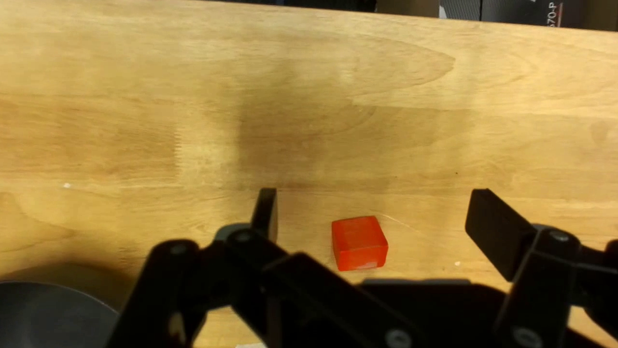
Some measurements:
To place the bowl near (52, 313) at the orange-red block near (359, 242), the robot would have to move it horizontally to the right in the image.
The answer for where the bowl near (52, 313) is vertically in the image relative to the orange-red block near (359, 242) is down.
